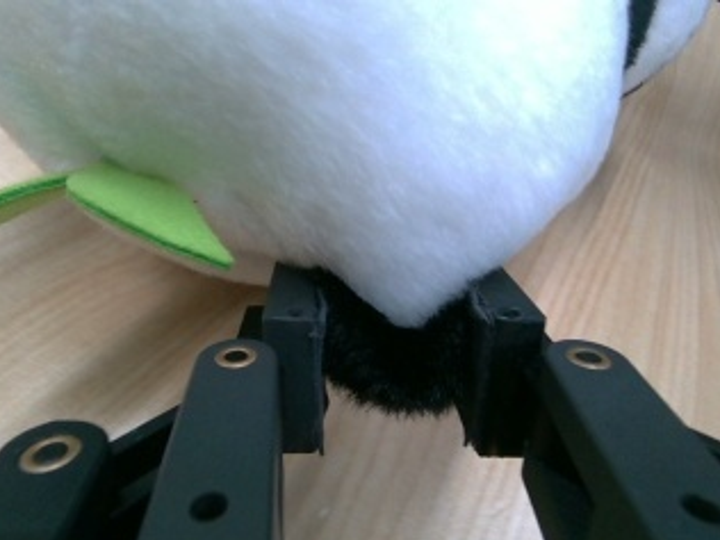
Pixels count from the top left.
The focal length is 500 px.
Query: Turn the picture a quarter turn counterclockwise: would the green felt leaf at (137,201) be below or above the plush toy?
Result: Below.
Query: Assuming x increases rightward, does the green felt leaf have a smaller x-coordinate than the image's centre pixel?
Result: Yes.
